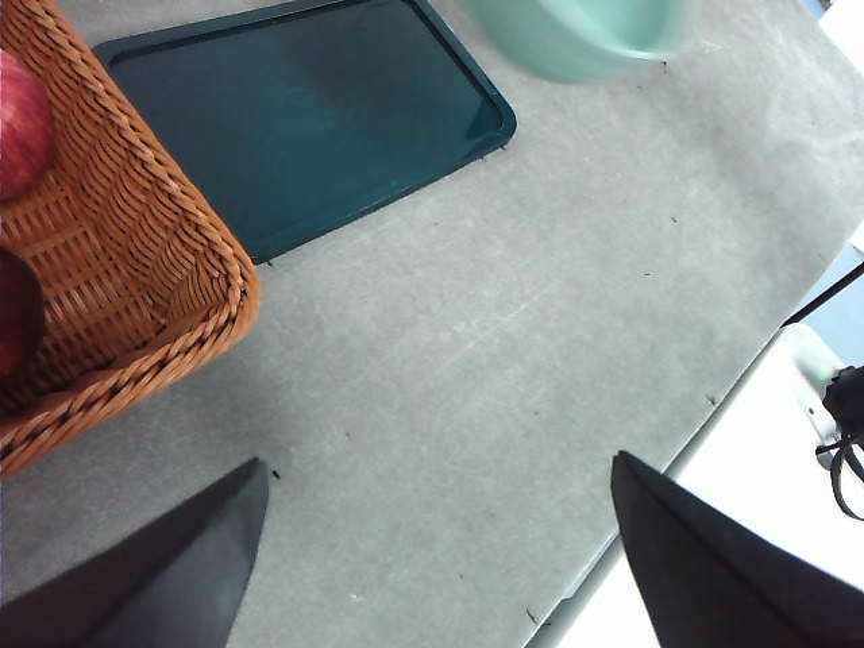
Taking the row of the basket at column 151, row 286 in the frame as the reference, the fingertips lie below it.
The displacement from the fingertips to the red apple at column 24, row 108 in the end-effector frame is 17.9 centimetres to the left, 6.6 centimetres up and 17.2 centimetres forward.
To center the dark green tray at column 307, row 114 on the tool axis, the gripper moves 9.1 centimetres to the left and 5.9 centimetres up.
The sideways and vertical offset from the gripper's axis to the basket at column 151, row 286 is 14.8 centimetres to the left and 2.0 centimetres down.
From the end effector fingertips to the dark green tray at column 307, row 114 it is 34.5 centimetres.
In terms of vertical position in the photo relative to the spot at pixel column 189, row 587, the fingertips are further up.
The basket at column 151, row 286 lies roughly 24.4 centimetres from the fingertips.
